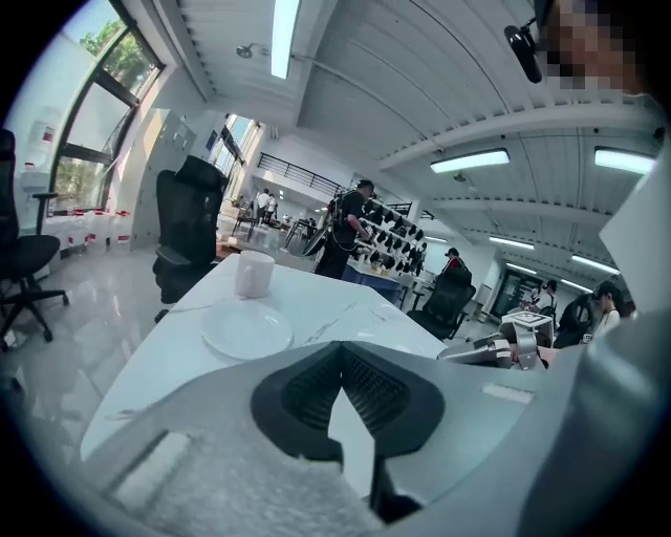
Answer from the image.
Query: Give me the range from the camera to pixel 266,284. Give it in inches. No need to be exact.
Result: I'd estimate 14in.
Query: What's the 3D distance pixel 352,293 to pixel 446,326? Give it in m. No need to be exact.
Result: Best guess: 1.69m.
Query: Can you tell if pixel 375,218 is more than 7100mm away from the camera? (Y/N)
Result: N.
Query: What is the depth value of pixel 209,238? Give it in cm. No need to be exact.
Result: It's 93cm away.
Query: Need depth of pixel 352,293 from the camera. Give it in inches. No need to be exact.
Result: That's 26in.
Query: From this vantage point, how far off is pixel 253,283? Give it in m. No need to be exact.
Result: Maybe 0.33m.
